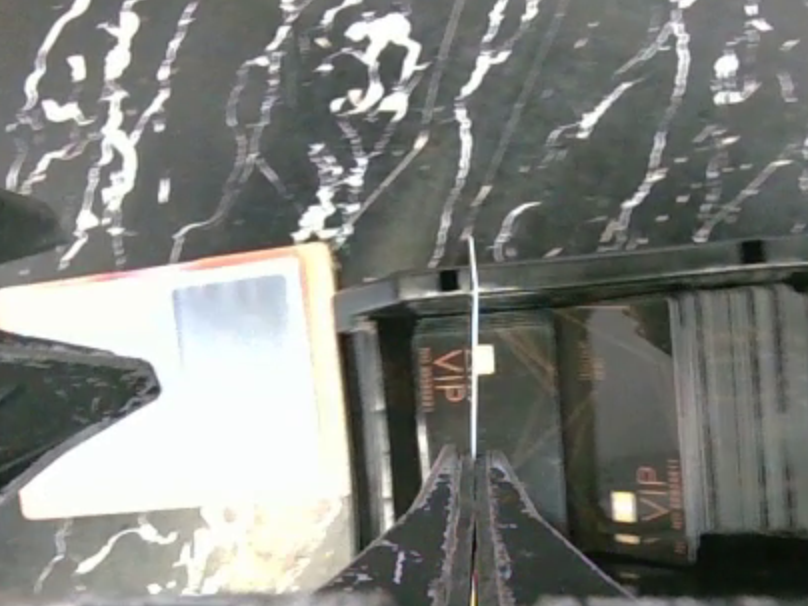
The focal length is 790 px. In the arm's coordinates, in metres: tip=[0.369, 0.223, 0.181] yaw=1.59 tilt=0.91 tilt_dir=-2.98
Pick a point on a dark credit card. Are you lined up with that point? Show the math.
Dark credit card: at (521, 427)
Where the gripper would land, going straight down: (551, 430)
Offset right in the picture ≈ -0.012 m
Offset up in the picture ≈ 0.001 m
Picture right, in the arm's axes = (cos(yaw), sin(yaw)) = (cos(1.59), sin(1.59)) = (-0.019, 1.000)
Picture up, in the arm's axes = (-sin(yaw), cos(yaw)) = (-1.000, -0.019)
Move = offset right × picture right + offset up × picture up = -0.012 × (-0.019, 1.000) + 0.001 × (-1.000, -0.019) = (-0.001, -0.012) m
Target = tip + move = (0.369, 0.223) + (-0.001, -0.012) = (0.368, 0.211) m
Length of the move = √((-0.001)² + (-0.012)²) = 0.012 m
Lined up (within 0.02 m)? 0.012 < 0.02, so yes
